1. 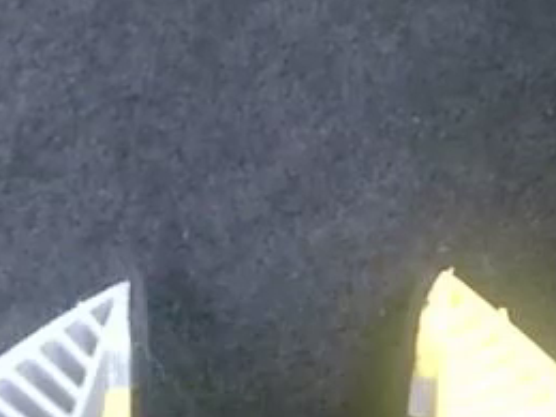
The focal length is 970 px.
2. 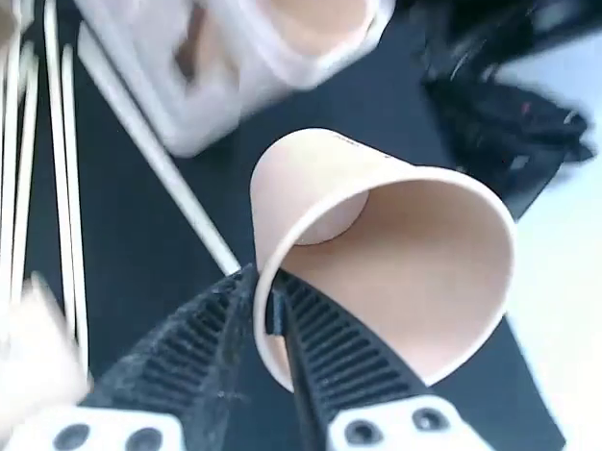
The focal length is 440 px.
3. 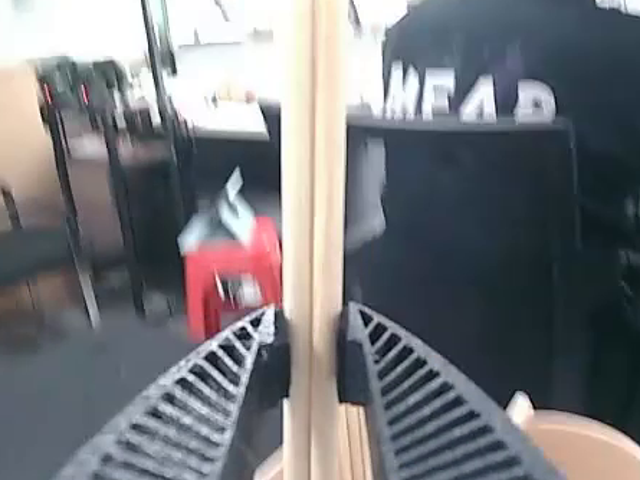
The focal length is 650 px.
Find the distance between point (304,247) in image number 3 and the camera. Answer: About 12.3 cm.
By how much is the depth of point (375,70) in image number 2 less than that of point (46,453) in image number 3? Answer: 13.0 cm.
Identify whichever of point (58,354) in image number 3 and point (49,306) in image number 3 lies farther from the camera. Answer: Point (49,306) in image number 3.
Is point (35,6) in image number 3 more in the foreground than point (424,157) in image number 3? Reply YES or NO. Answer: NO.
